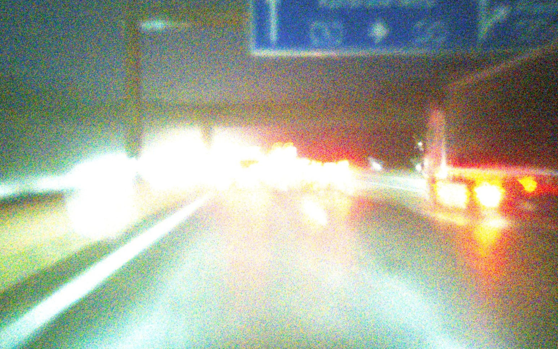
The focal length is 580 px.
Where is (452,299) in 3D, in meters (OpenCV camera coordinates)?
(1.96, 1.35, 6.62)

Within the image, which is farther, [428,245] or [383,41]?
[383,41]

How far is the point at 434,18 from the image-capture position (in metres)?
20.6

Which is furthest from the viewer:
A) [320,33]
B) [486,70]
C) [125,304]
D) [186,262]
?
[320,33]

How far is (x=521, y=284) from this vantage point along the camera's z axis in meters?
7.45

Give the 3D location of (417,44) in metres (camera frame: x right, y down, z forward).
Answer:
(4.93, -4.39, 20.62)

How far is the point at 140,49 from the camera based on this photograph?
2075cm

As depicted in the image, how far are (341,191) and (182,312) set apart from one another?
64.3 ft

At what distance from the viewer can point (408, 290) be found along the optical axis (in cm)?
696

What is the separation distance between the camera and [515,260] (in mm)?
9313

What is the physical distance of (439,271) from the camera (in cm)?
821

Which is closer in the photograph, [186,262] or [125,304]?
[125,304]

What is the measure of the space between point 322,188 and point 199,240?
47.8 feet

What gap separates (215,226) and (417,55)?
1086 cm

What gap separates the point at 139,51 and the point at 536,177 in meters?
13.8

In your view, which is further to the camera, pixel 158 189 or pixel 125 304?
pixel 158 189

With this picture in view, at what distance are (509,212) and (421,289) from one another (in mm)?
9210

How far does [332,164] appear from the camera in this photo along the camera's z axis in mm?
25158

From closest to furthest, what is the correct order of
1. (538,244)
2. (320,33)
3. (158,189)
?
1. (538,244)
2. (158,189)
3. (320,33)

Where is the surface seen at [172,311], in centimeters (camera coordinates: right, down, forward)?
(-110, 135, 604)

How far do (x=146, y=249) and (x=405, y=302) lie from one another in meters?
5.11

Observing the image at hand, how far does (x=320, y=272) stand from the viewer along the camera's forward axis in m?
8.12

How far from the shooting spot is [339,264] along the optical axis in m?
8.57
